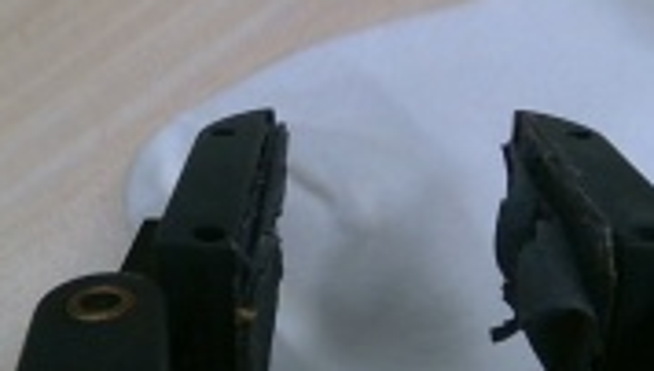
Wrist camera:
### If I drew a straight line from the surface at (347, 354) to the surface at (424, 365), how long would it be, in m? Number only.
0.013

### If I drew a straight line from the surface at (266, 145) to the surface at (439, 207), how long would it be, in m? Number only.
0.054

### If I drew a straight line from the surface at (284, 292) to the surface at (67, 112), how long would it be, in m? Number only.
0.054

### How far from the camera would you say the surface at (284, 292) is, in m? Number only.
0.134

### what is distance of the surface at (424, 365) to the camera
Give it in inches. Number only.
5.1

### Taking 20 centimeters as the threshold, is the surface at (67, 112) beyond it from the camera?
No

